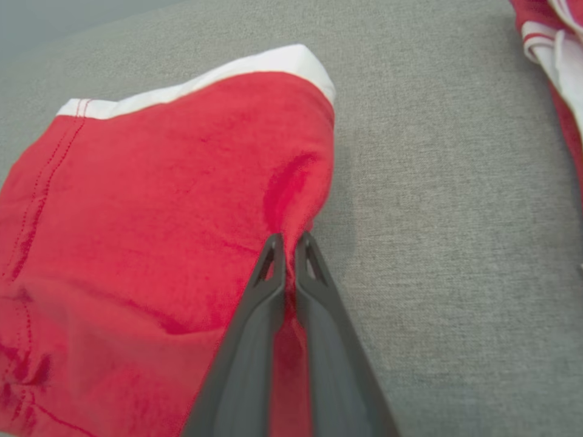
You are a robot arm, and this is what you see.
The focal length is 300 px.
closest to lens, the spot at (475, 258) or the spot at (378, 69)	The spot at (475, 258).
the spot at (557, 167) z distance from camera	146 mm.
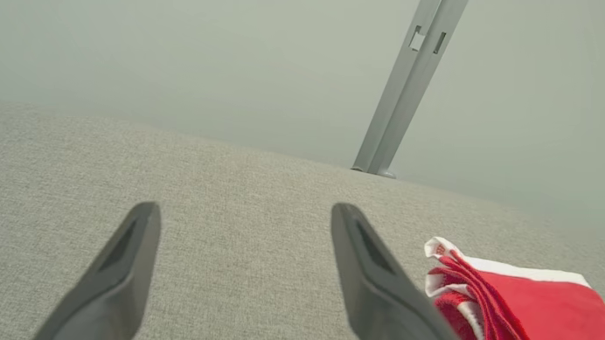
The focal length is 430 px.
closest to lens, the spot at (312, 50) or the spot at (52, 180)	The spot at (52, 180).
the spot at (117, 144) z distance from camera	366 mm.
